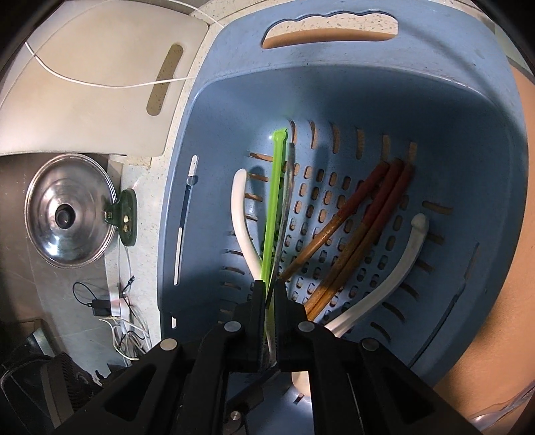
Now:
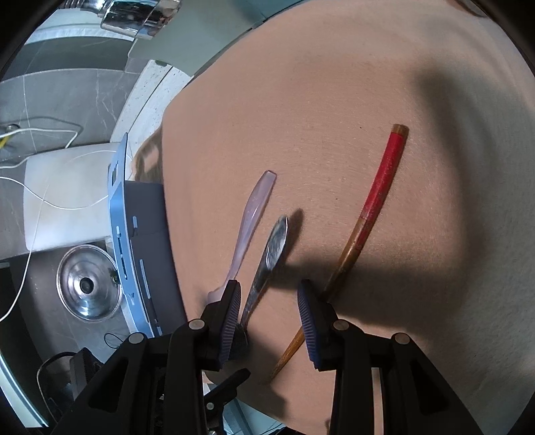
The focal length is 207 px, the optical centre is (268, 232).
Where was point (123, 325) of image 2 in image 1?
[100, 274]
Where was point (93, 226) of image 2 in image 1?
[107, 130]
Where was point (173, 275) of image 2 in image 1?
hidden
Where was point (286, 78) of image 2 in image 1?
out of view
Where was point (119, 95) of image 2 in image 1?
out of view
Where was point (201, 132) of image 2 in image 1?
out of view
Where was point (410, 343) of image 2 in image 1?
on the gripper
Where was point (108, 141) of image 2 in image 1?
[188, 14]
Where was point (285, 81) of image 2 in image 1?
out of view
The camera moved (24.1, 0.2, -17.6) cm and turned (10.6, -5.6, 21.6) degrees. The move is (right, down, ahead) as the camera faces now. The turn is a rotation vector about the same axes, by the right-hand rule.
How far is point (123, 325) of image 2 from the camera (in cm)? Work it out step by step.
Same point in image 1: (100, 274)
Lens distortion: too large to triangulate
Depth by eye ≈ 64.8 cm
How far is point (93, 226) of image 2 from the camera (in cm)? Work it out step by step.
Same point in image 1: (107, 130)
Lens distortion: too large to triangulate
Depth by eye ≈ 41.9 cm
